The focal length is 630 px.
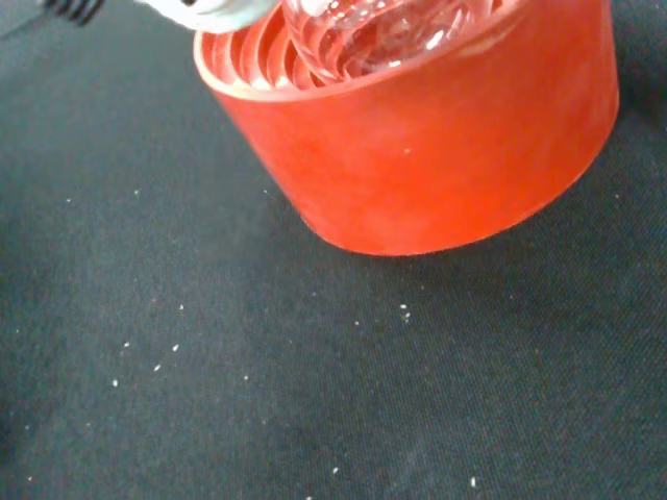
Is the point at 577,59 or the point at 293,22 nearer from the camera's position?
the point at 577,59

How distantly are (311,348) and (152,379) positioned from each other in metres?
0.04

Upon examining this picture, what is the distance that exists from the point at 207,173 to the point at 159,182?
0.064 ft

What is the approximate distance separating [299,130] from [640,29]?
0.334ft

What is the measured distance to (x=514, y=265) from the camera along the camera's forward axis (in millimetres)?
139

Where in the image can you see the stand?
(438, 146)

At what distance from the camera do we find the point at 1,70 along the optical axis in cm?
34.9

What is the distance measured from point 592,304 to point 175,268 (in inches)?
4.47

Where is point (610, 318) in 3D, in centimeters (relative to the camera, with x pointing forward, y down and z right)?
(12.3, 1.3, 5.2)

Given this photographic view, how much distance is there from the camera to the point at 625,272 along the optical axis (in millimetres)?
128

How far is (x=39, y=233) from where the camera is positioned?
0.742 ft

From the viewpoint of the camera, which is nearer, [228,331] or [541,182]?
[541,182]

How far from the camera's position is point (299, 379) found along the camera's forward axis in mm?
143

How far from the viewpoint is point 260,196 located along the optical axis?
190mm

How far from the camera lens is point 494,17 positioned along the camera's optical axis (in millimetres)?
113

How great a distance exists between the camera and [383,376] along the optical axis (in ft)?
0.44

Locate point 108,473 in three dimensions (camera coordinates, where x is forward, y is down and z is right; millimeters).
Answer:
(148, 51, -52)

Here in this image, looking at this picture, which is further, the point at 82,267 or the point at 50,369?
the point at 82,267
